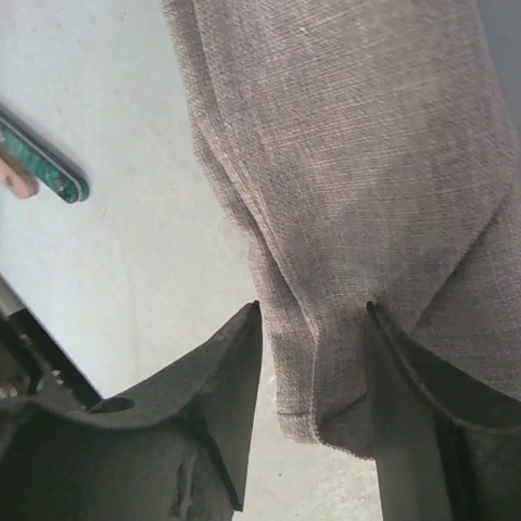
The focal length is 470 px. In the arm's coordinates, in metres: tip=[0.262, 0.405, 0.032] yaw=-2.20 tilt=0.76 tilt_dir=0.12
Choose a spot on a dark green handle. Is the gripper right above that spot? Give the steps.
Dark green handle: pixel (4, 137)
Spot straight below the gripper: (311, 313)
Offset right in the image: about -0.182 m
Offset up in the image: about 0.044 m
Image right, in the arm's axes = (cos(yaw), sin(yaw)) = (cos(-2.20), sin(-2.20)) = (-0.589, -0.808)
Image up, in the arm's axes = (-sin(yaw), cos(yaw)) = (0.808, -0.589)
Move = offset right * image right + offset up * image up = -0.182 * (-0.589, -0.808) + 0.044 * (0.808, -0.589) = (0.143, 0.121) m
Goal = tip + move = (0.262, 0.405) + (0.143, 0.121) = (0.405, 0.526) m
Distance to move = sqrt(0.143^2 + 0.121^2) = 0.187 m
Lined up (within 0.02 m)? 0.187 >= 0.02, so no
